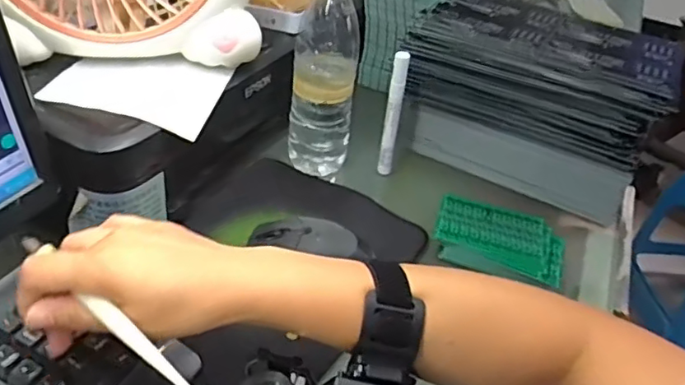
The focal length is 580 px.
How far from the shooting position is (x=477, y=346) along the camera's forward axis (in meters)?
0.358

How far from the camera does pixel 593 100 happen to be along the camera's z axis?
0.537m

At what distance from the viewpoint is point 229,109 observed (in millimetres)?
559

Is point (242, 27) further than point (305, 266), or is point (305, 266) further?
point (242, 27)

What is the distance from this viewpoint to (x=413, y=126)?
67.5 cm

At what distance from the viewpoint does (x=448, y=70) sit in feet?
1.963

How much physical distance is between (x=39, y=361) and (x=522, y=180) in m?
0.478

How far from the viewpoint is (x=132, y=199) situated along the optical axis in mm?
476

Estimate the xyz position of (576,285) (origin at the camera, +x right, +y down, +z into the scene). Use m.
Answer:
(0.221, 0.087, 0.553)

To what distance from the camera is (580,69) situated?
1.754 feet

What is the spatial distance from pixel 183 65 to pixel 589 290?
1.404 feet

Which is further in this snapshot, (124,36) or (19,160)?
(124,36)

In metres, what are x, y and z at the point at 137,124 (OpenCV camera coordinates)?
(-0.163, -0.055, 0.460)

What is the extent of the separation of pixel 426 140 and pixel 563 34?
0.612 ft

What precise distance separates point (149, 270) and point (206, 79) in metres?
0.246

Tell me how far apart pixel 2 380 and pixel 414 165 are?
1.495 feet

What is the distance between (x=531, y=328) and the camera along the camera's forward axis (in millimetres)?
348

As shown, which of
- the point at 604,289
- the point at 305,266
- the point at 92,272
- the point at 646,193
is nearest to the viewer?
the point at 92,272

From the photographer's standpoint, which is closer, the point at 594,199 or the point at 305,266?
the point at 305,266

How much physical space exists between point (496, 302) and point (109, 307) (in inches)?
8.74

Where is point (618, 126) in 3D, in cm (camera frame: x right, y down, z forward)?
(26.1, -6.3, 54.2)

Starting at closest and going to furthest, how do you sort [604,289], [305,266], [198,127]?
[305,266], [198,127], [604,289]

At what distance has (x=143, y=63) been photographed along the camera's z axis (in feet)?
1.716
